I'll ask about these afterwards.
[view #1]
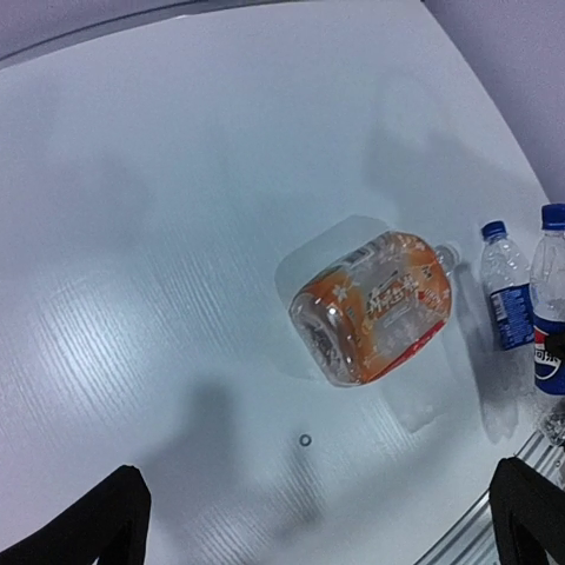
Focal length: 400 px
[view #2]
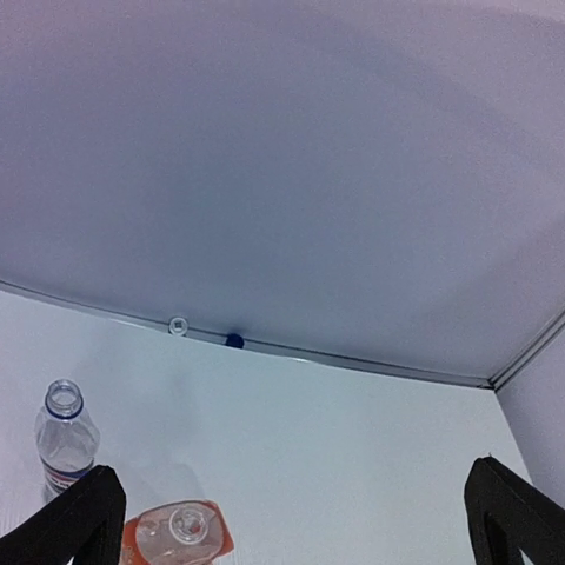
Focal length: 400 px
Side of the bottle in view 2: left.
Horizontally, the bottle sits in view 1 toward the right.
